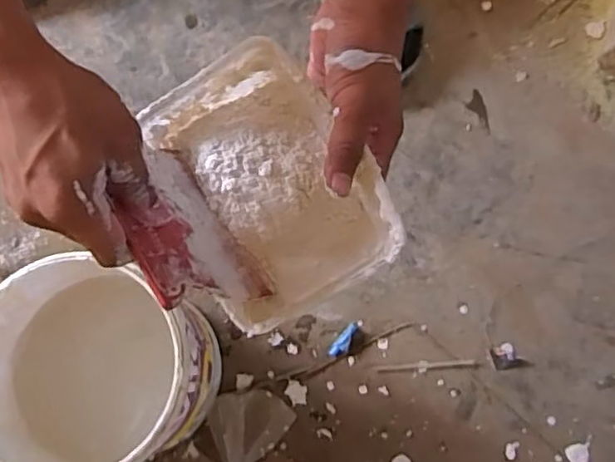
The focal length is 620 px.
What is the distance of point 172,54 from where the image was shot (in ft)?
2.435

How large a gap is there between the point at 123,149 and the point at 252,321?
13.2cm

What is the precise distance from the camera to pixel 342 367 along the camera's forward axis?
0.664 meters

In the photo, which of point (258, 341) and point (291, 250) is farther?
point (258, 341)

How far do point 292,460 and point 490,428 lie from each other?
211 millimetres

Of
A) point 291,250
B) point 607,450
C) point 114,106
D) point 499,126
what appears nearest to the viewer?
point 114,106

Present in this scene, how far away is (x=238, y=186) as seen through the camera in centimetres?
41.7

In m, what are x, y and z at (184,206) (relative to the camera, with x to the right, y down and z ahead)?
(-0.082, -0.016, 0.412)

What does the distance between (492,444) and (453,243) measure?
0.704ft

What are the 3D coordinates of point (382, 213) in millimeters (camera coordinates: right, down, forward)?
(46, -11, 380)

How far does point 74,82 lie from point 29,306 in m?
0.302

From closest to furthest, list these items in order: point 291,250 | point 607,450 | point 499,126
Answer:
point 291,250 < point 607,450 < point 499,126

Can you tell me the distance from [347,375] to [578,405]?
24.6cm

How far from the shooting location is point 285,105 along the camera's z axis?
441 millimetres

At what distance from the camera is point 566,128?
0.719 metres

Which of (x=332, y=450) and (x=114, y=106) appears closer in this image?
(x=114, y=106)

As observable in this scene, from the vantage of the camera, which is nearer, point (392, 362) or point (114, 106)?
point (114, 106)

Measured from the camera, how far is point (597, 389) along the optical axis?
65.8 cm

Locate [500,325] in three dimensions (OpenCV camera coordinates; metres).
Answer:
(0.210, 0.102, 0.672)

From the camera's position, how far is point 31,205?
326mm

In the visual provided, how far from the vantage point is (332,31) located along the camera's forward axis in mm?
391

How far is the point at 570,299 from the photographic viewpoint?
2.222 feet

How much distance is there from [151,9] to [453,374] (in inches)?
21.82
